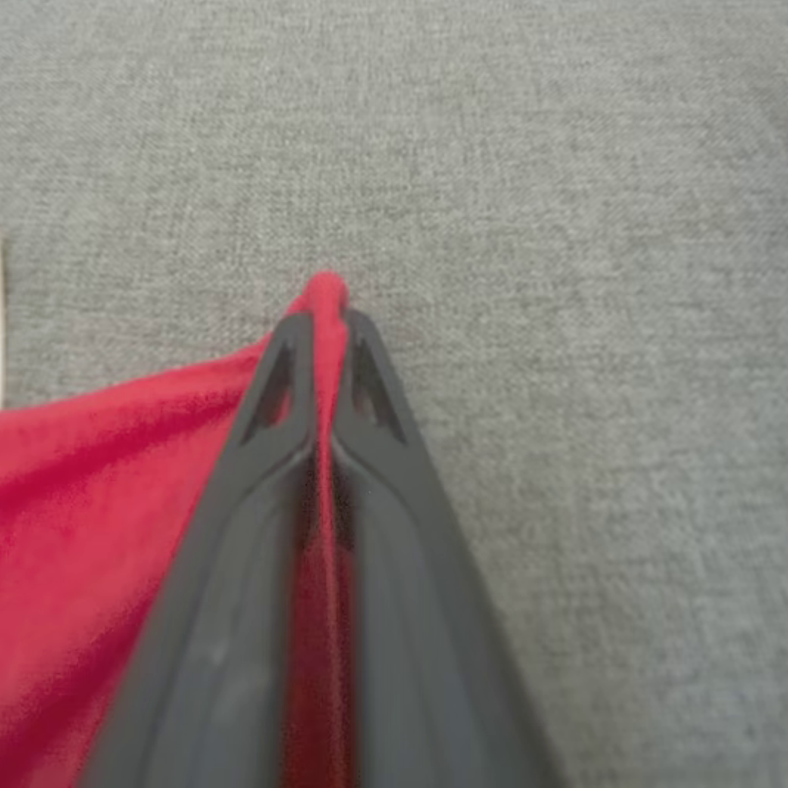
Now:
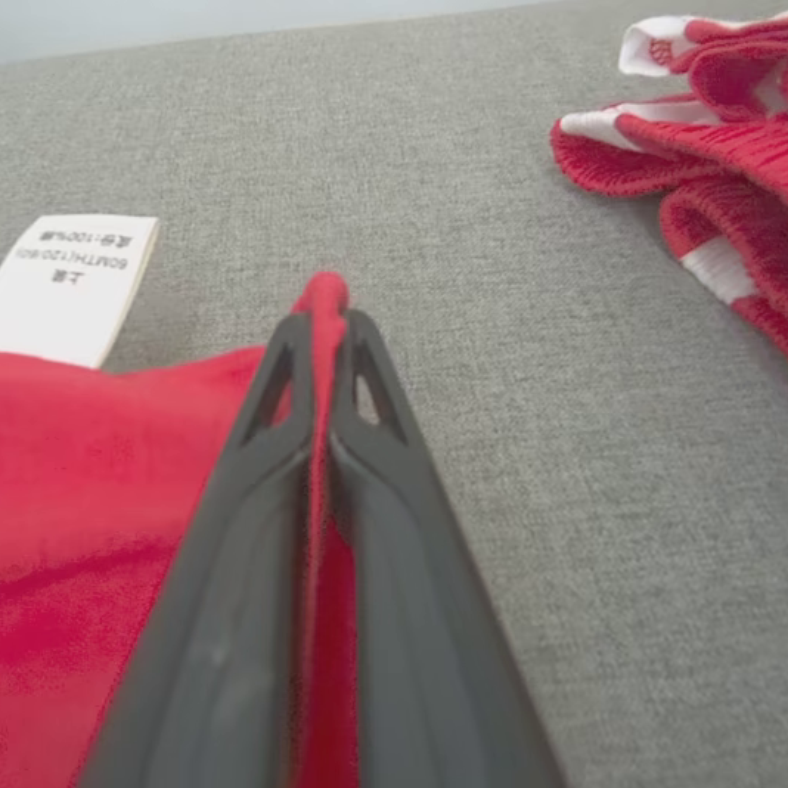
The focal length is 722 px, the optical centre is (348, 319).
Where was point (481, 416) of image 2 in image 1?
[726, 684]
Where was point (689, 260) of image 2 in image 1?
out of view
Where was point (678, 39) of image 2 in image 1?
out of view
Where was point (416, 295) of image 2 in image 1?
[577, 372]
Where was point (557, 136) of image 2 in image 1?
out of view
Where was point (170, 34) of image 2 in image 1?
out of view
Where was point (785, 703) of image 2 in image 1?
out of view
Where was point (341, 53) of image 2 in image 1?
out of view
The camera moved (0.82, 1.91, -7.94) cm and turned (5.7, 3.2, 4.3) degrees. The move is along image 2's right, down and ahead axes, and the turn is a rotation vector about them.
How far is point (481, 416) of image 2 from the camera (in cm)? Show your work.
Same point in image 1: (726, 684)
Lens distortion: small
Corrected for the turn = (726, 684) rotated by (-5.7, -3.2, -4.3) degrees = (724, 737)
Disparity in y = 737 - 416 = 321 px
Pixels from centre = 737 - 319 = 418 px
Depth = (focal length · move down - pixels from centre · move ahead) / disparity = (722 · 1.91 - 418 · (-7.94)) / 321 = (1379.02 - (-3318.92)) / 321 = 4697.94 / 321 = 14.6 cm
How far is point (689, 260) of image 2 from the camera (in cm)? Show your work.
Same point in image 1: out of view, so can't triangulate
Estimated depth ≈ 17.0 cm
